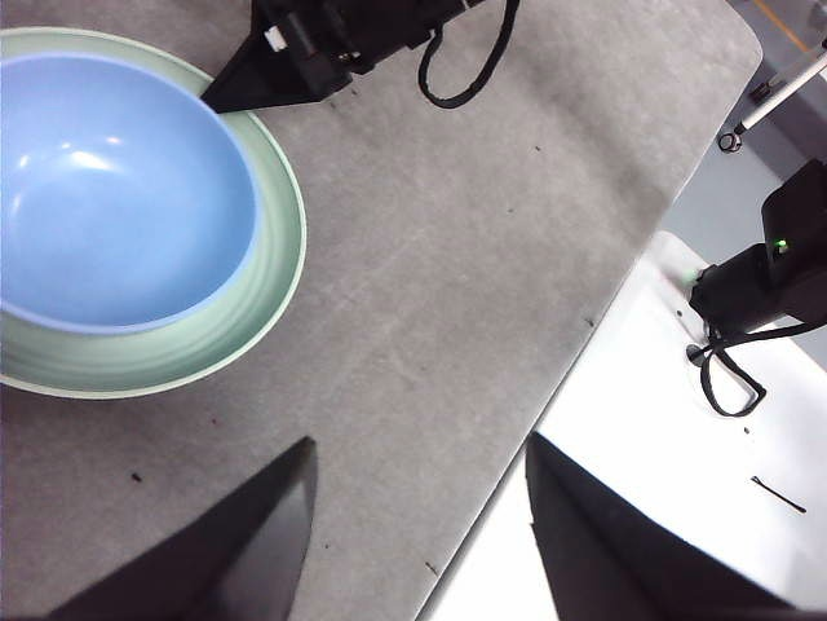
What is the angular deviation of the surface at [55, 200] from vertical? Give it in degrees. 82
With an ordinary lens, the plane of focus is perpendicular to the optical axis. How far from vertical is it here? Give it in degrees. 55
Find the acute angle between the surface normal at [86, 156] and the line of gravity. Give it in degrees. 36
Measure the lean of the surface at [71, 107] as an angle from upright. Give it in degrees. 27
